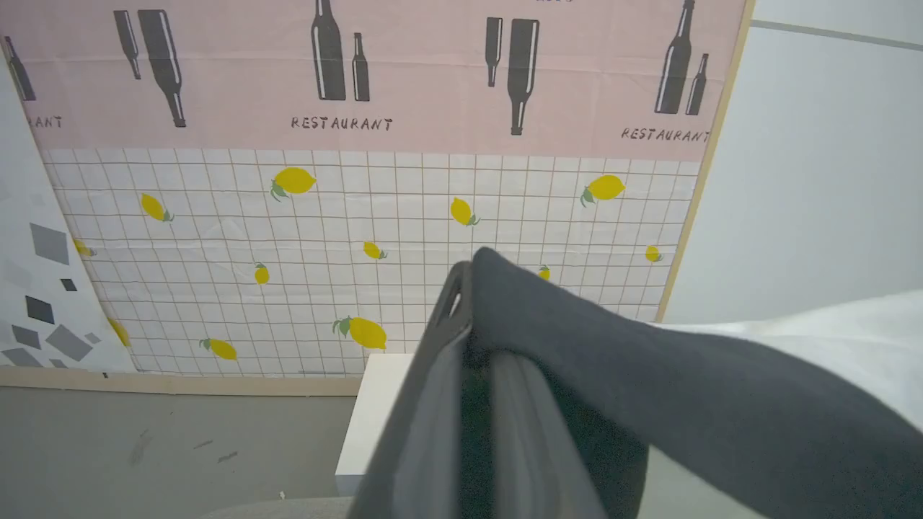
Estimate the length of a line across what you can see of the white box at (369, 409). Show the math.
Real span ~ 28.7 cm
Endpoints: (337, 487), (392, 354)
Apparent span = sqrt((392 - 337)**2 + (487 - 354)**2) = 144 px
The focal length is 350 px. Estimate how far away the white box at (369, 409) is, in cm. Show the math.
Distance from the camera = focal length * real span / apparent span = 350 * 28.7 / 144 = 69.8 cm
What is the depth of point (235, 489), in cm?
68.2
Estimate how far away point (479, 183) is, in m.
0.673
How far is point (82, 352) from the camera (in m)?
0.799
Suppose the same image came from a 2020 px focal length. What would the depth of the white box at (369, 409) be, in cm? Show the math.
Distance from the camera = focal length * real span / apparent span = 2020 * 28.7 / 144 = 402.6 cm
